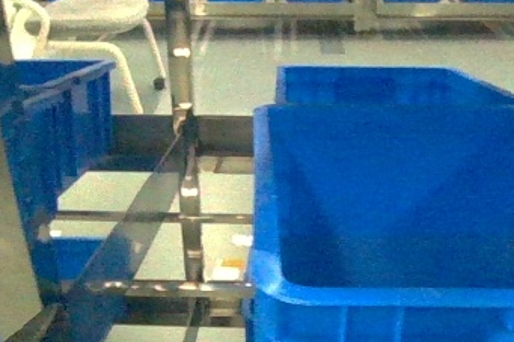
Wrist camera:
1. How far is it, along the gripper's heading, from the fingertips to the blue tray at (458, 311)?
roughly 0.139 m
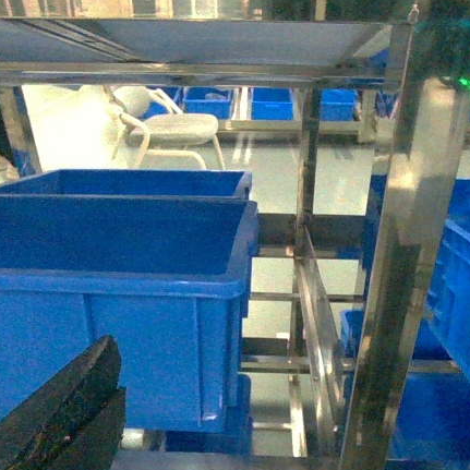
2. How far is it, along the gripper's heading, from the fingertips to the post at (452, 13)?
roughly 0.144 m
